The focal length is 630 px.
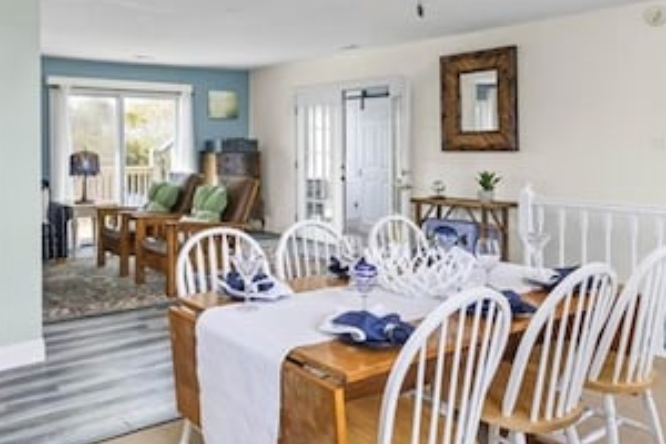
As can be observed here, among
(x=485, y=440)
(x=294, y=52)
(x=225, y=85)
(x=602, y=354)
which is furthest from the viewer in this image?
(x=225, y=85)

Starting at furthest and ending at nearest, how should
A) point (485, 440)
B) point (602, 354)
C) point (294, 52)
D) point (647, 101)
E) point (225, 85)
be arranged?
point (225, 85) → point (294, 52) → point (647, 101) → point (485, 440) → point (602, 354)

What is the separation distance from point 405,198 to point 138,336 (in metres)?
3.79

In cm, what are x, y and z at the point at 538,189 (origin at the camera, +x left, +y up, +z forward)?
(-183, 34, 606)

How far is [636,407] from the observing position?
3444mm

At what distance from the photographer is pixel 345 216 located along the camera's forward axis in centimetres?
794

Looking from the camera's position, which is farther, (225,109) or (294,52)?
(225,109)

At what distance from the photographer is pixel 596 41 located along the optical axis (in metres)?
5.47

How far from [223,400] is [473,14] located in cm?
428

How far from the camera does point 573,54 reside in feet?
18.4

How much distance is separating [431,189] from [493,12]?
7.01 ft

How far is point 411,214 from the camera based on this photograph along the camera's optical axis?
277 inches

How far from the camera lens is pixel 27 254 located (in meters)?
3.54

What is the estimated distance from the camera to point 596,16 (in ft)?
17.8

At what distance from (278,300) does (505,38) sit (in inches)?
179

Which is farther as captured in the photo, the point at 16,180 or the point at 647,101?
the point at 647,101

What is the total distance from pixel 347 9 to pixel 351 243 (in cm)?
287

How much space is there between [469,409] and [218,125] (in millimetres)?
7594

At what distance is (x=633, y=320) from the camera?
2663 mm

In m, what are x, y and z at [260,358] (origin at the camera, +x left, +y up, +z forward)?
(0.23, -0.41, 1.99)

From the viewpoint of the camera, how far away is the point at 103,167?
311 inches

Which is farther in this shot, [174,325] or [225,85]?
[225,85]

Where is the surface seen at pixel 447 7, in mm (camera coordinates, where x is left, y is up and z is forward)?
(-916, 1763, 5084)
